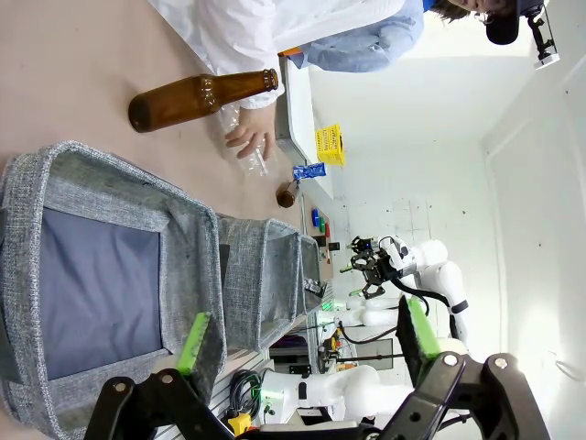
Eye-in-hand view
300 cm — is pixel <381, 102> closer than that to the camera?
Yes.
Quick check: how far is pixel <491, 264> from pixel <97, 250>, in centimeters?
379.2
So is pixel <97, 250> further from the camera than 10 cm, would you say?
Yes.
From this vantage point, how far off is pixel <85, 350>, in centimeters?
26.7
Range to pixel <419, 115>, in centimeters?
277.0
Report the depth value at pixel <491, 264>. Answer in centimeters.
321.4
